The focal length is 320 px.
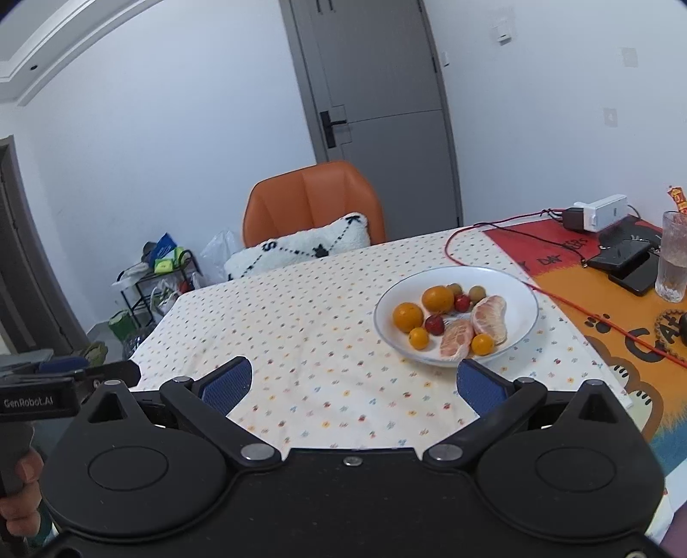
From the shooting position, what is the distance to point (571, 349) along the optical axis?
0.305 meters

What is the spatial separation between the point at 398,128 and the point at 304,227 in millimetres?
1132

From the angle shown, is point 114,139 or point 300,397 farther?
point 114,139

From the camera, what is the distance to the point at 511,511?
0.120 feet

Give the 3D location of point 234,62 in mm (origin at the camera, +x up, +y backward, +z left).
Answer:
(1365, -1532, 732)

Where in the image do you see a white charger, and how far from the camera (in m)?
(601, 212), 0.494 m

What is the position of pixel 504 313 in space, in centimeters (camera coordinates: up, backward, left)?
(-4.0, -38.6, -19.7)

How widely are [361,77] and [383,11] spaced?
0.504 m

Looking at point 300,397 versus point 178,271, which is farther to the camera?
point 178,271

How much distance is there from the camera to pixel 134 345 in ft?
5.682

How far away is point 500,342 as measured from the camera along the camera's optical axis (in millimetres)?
336

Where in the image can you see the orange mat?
(601,300)

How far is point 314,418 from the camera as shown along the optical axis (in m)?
0.317

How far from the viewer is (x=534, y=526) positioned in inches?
1.26

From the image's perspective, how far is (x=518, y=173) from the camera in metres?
1.210

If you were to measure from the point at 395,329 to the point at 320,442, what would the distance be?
17.2 centimetres

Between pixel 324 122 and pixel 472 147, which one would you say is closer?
pixel 472 147

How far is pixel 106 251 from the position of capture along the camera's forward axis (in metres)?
1.978

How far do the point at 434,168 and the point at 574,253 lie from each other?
62.99 inches
